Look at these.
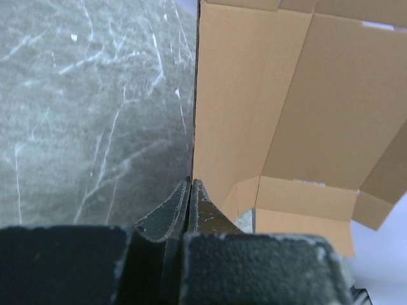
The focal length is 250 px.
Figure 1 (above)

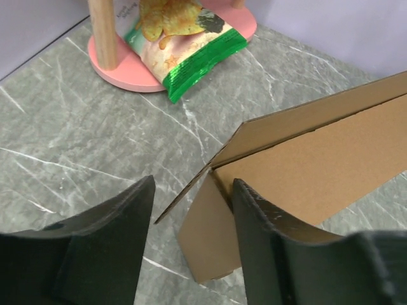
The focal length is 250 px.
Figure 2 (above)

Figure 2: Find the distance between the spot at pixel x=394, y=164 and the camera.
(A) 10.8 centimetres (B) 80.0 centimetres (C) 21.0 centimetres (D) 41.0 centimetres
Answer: (C)
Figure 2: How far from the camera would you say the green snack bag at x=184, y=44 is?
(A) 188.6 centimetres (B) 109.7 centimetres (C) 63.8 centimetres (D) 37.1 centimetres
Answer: (D)
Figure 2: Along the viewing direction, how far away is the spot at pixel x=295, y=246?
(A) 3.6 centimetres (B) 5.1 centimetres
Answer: (B)
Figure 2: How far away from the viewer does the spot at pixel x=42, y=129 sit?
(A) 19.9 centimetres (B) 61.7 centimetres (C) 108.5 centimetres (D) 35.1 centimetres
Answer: (D)
